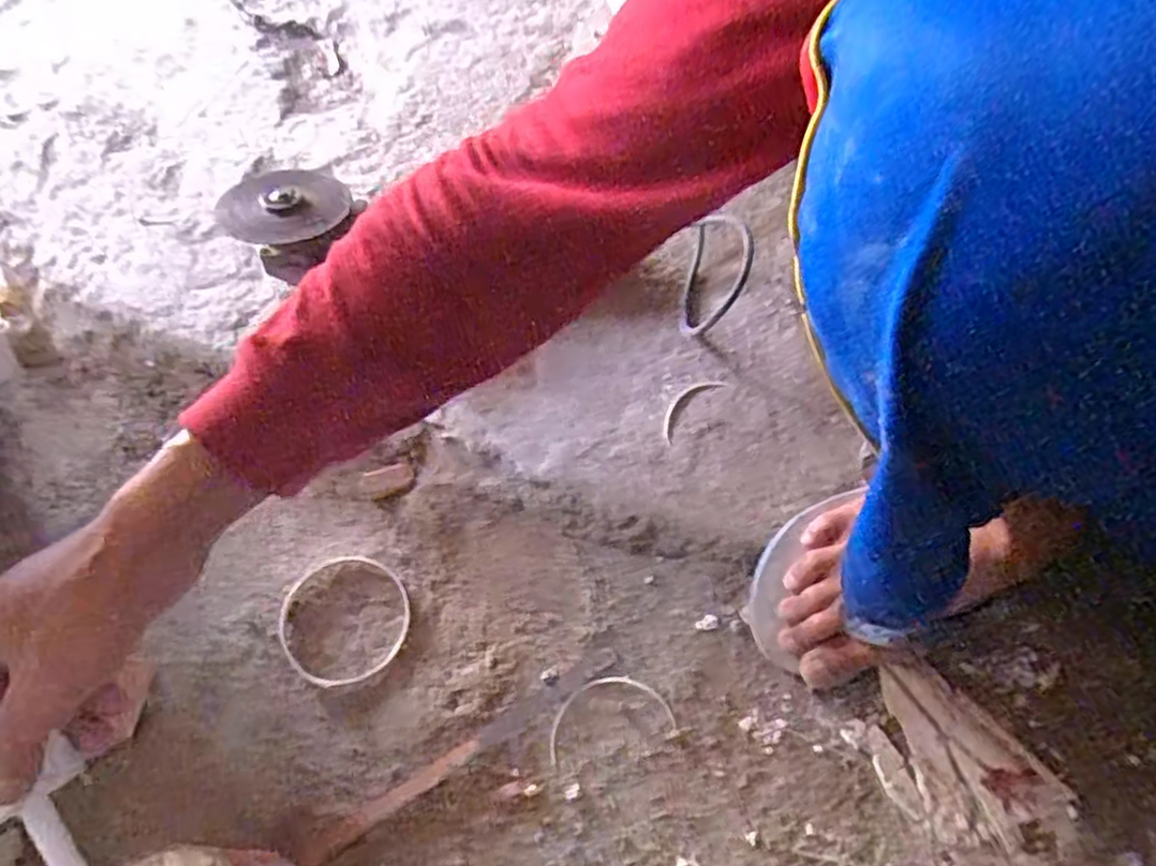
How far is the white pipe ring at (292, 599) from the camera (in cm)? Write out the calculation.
Endpoints: (277, 620), (411, 620)
True size ~ 9.5 cm
Apparent size = 411 - 277 = 134 px
Focal length ~ 770 px
Depth = focal length * true size / apparent size = 770 * 9.5 / 134 = 54.6 cm
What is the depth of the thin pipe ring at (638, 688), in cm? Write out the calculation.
Endpoints: (548, 741), (672, 708)
True size ~ 8.4 cm
Apparent size = sqrt((672 - 548)**2 + (741 - 708)**2) = 128 px
Depth = focal length * true size / apparent size = 770 * 8.4 / 128 = 50.5 cm
